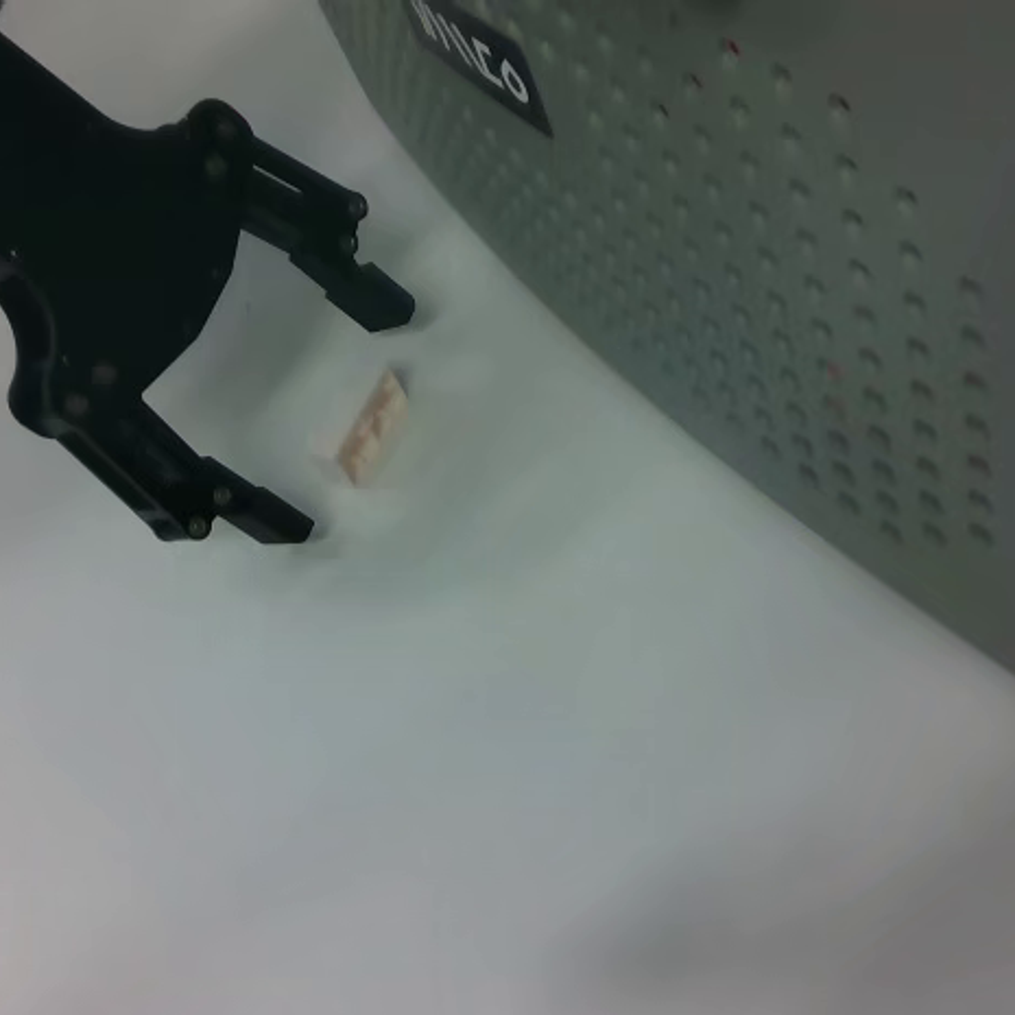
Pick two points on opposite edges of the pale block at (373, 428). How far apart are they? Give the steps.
Actual span ≈ 3.1 cm
Opposite edges: (347, 476), (401, 381)
Span in pixels = √((401 − 347)² + (476 − 381)²) = 109 px
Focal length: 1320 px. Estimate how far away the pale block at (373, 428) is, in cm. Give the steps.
Distance from the camera = focal length × actual span / span in pixels = 1320 × 3.1 / 109 = 37.5 cm
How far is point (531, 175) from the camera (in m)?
0.281
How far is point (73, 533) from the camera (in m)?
0.383
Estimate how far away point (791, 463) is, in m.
0.265
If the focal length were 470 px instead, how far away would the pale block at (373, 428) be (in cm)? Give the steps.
Distance from the camera = focal length × actual span / span in pixels = 470 × 3.1 / 109 = 13.4 cm
